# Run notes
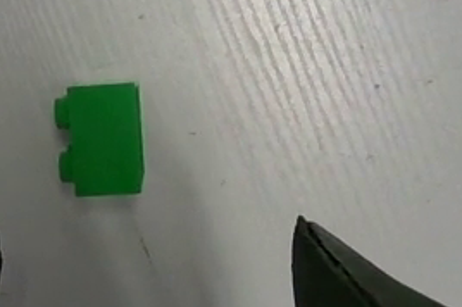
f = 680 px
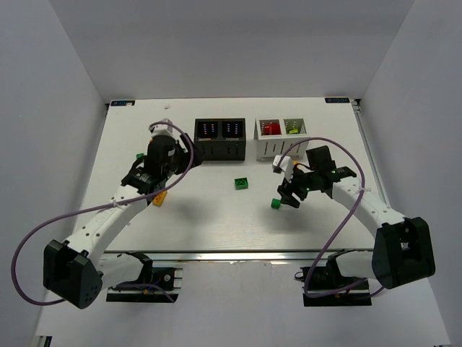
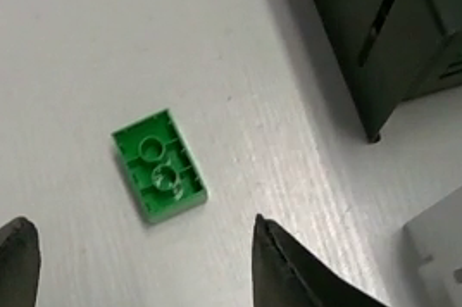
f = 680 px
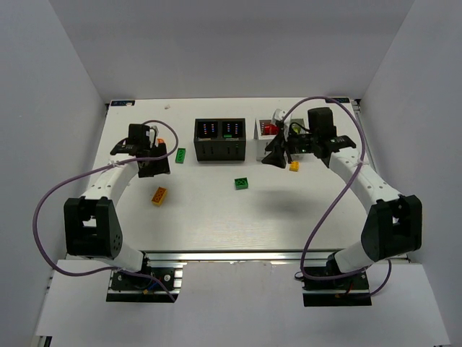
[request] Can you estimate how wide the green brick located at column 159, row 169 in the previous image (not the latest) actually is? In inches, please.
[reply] 1.4 inches
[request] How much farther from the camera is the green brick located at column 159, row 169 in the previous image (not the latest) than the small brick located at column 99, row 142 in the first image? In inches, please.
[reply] 5.6 inches
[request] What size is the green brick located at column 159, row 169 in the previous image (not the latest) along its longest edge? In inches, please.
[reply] 2.0 inches
